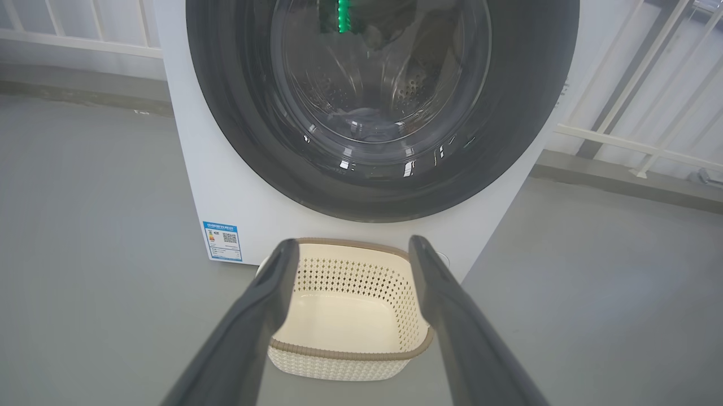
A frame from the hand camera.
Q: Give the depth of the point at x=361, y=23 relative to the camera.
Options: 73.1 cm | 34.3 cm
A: 34.3 cm
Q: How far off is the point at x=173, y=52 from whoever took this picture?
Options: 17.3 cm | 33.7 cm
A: 33.7 cm
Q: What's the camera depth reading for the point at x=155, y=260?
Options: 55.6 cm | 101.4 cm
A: 55.6 cm
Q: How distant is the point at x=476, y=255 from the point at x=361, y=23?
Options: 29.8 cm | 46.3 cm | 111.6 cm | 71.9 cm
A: 46.3 cm
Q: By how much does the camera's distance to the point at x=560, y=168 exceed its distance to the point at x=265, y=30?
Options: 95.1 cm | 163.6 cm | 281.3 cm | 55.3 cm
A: 95.1 cm
